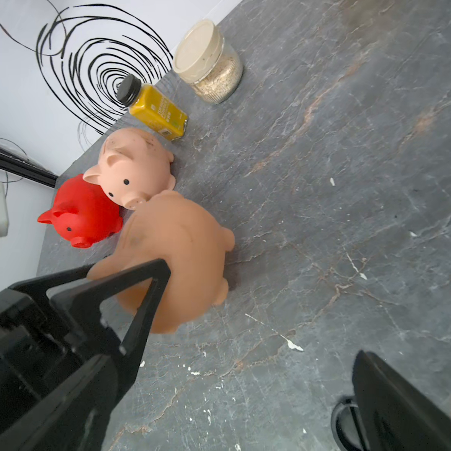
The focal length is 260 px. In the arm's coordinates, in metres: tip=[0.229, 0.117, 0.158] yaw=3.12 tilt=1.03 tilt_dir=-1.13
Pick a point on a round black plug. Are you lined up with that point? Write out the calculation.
Round black plug: at (345, 419)
Going straight down, the gripper lands at: (347, 352)
Error right in the picture ≈ -0.009 m
Error up in the picture ≈ -0.043 m
Picture right, in the arm's axes = (cos(yaw), sin(yaw)) = (cos(3.12), sin(3.12)) = (-1.000, 0.022)
Picture up, in the arm's axes = (-sin(yaw), cos(yaw)) = (-0.022, -1.000)
Move = error right * picture right + error up * picture up = -0.009 * (-1.000, 0.022) + (-0.043) * (-0.022, -1.000) = (0.010, 0.043) m
Target = tip + move = (0.229, 0.117) + (0.010, 0.043) = (0.239, 0.160) m
Distance to move = sqrt(0.010^2 + 0.043^2) = 0.044 m
Lined up (within 0.02 m)? 0.044 >= 0.02, so no
